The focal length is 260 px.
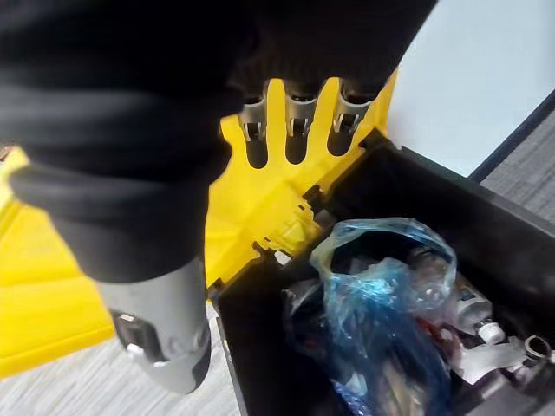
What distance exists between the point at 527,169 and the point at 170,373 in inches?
31.84

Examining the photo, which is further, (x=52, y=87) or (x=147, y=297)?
(x=147, y=297)

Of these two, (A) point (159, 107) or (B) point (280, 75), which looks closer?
(A) point (159, 107)

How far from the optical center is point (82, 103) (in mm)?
38

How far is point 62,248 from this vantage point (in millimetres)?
168

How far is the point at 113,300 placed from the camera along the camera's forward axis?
6.4cm

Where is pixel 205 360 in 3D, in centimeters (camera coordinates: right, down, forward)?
(-2.7, 5.9, 10.8)

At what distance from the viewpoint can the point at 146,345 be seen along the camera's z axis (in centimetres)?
7.5

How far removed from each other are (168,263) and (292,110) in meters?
0.122

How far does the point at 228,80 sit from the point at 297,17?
0.018 m

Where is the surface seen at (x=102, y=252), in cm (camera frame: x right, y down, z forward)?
(-3.4, 0.7, 5.4)

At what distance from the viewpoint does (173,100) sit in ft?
0.140

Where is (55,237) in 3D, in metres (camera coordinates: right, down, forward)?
(-0.132, 0.012, 0.161)

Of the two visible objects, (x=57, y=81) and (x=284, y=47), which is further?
(x=284, y=47)

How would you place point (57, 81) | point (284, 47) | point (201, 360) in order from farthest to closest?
point (201, 360) > point (284, 47) > point (57, 81)

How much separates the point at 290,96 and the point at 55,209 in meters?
0.123

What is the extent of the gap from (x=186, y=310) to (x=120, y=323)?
1.8cm

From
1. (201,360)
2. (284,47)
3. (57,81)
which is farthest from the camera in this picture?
(201,360)

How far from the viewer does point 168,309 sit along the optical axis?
0.068 m

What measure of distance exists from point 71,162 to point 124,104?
1.5cm

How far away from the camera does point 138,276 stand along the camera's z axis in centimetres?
5.9

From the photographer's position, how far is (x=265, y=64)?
6.3 cm

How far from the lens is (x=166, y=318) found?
6.9cm
